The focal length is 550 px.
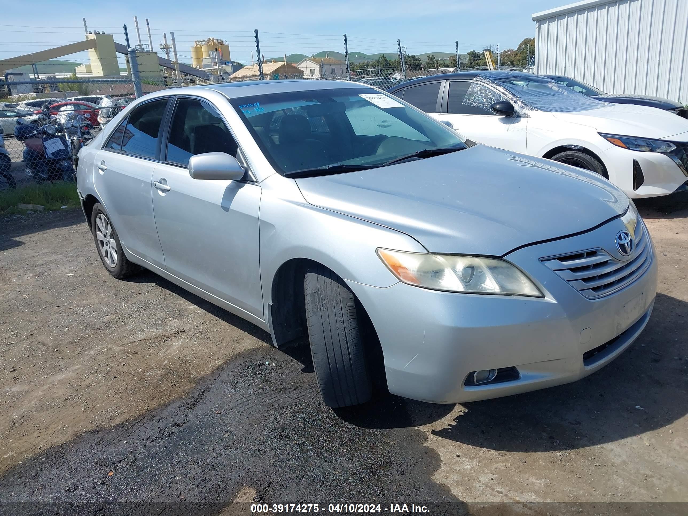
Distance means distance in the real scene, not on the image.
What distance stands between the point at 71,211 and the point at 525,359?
25.6ft

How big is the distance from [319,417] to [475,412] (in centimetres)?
80

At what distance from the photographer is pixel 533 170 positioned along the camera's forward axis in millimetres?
3109

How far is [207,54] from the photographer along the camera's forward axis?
68.4 metres

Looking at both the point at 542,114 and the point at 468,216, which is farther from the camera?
the point at 542,114

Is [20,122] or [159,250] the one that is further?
[20,122]

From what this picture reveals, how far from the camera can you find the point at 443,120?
6.66 m

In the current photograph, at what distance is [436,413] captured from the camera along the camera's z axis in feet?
9.36

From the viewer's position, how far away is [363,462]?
8.23 feet

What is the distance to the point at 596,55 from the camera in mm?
13367

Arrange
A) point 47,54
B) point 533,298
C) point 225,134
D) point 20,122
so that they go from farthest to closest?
point 47,54
point 20,122
point 225,134
point 533,298

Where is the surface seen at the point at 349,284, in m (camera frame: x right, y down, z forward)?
(0.02, 0.12, 2.46)

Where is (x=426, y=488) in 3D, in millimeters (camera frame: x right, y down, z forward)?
(348, 972, 2326)

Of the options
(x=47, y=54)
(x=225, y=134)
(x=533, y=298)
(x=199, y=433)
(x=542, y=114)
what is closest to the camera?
(x=533, y=298)

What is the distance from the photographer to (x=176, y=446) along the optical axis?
2.73 metres

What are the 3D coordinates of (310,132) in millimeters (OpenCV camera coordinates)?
(-201, -756, 3330)

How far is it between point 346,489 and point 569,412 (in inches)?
47.0

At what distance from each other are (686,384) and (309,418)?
6.43 ft

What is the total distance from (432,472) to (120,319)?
2877 millimetres

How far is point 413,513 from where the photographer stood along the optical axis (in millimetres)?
2203

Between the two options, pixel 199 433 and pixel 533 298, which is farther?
pixel 199 433

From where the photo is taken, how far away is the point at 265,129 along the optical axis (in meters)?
3.25

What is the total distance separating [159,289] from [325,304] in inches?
108
